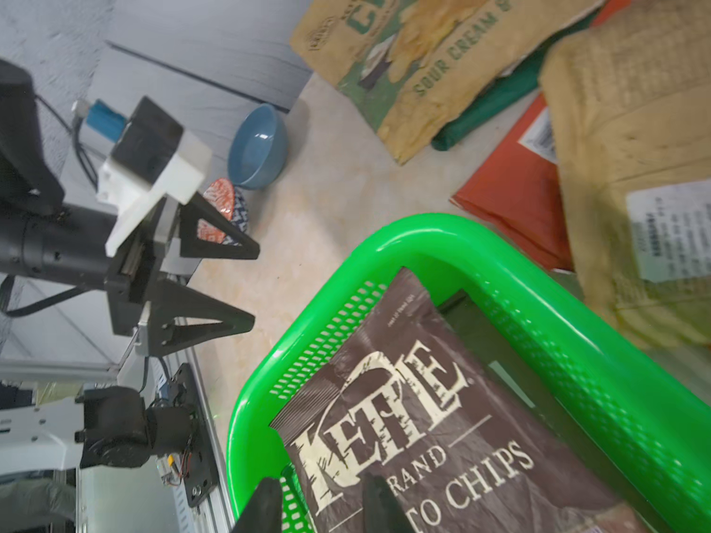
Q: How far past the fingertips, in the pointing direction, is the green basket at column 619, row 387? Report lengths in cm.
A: 3.8 cm or so.
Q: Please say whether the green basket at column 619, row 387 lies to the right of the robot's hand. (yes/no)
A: Yes.
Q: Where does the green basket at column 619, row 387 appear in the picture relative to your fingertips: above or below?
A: In the picture, the green basket at column 619, row 387 is above the fingertips.
